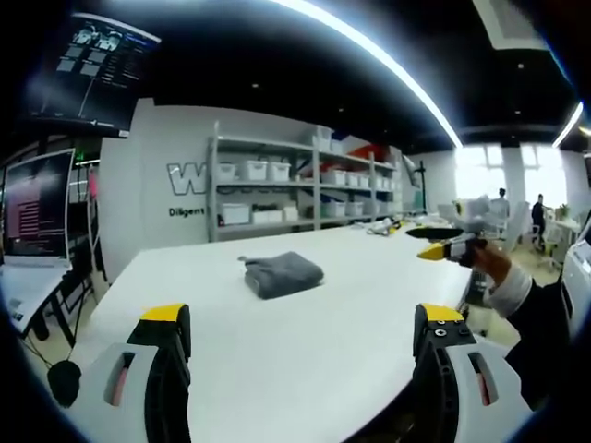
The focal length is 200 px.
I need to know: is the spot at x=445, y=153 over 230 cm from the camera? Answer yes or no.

yes

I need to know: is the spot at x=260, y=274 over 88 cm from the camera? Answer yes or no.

no

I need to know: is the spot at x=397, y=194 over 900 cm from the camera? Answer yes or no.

no

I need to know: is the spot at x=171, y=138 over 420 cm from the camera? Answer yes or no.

no

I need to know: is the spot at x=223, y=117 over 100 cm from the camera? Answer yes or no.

yes

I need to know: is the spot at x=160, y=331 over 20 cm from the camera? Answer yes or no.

no

